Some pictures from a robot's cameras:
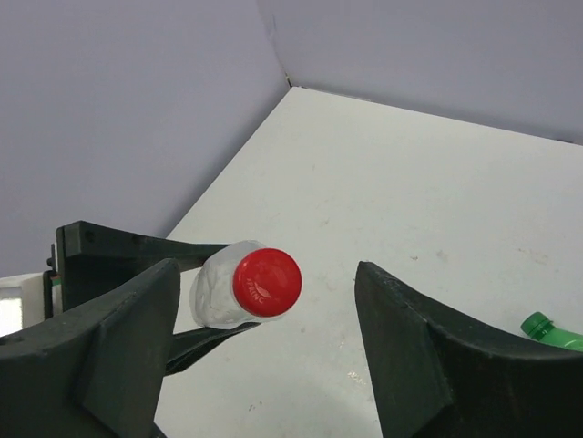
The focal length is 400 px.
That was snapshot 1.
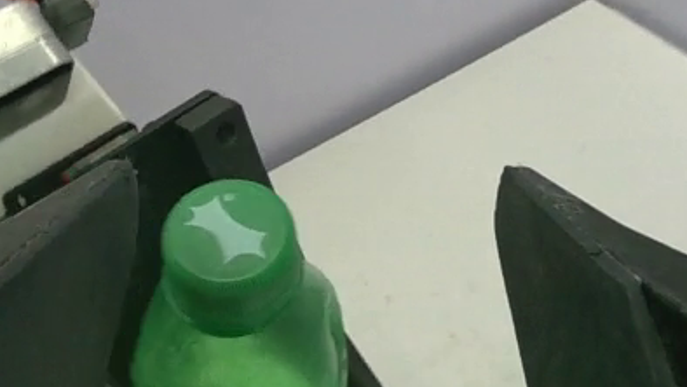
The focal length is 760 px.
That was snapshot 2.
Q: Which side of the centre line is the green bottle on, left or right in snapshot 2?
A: Left.
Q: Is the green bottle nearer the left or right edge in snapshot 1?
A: Right.
